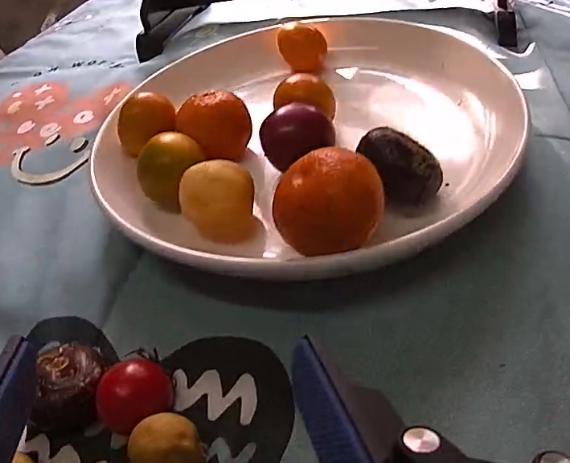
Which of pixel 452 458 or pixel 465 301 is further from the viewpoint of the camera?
pixel 465 301

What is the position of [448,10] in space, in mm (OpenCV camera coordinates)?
(162, -199, 414)

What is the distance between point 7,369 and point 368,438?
0.247ft

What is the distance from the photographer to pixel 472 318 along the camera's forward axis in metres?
0.191

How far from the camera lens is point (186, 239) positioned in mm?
239

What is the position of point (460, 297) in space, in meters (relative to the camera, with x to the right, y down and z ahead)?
(0.075, 0.028, 0.200)

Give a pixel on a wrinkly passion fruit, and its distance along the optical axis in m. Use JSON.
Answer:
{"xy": [63, 374], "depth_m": 0.181}

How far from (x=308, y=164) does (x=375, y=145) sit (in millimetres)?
52

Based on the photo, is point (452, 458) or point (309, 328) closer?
point (452, 458)

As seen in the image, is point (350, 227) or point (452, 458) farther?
point (350, 227)

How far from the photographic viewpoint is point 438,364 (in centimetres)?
18.0

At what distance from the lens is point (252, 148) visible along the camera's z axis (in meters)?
0.297

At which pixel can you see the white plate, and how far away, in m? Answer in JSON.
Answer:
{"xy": [478, 112], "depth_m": 0.279}

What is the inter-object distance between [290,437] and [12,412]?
108 mm

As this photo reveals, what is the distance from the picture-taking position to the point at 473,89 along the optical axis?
291 millimetres

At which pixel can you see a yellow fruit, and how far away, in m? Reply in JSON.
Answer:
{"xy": [164, 450], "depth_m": 0.151}

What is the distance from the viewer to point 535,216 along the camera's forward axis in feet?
0.722

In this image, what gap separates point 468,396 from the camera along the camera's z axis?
0.550 ft

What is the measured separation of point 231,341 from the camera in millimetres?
204

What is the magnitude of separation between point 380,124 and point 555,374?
0.602ft
